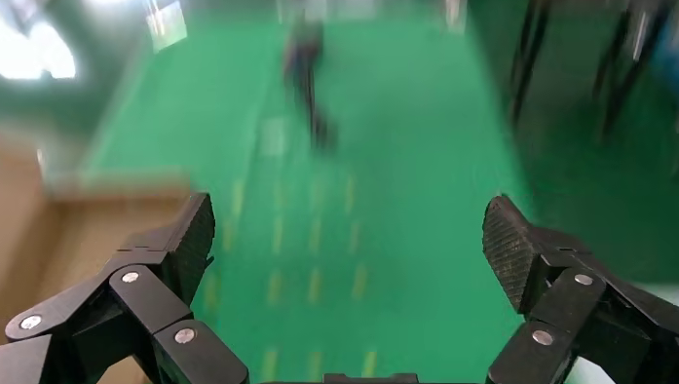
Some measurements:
How far from the camera would you say the point at [449, 263] is, in m? Number only.
0.382
How far from the camera would you say the point at [634, 161] is, in m? Number only.
1.436
How far from the camera would you say the point at [618, 205] is, in m? Number only.
1.368
How far from the camera would you say the point at [346, 212] is, in m? Number only.
0.417
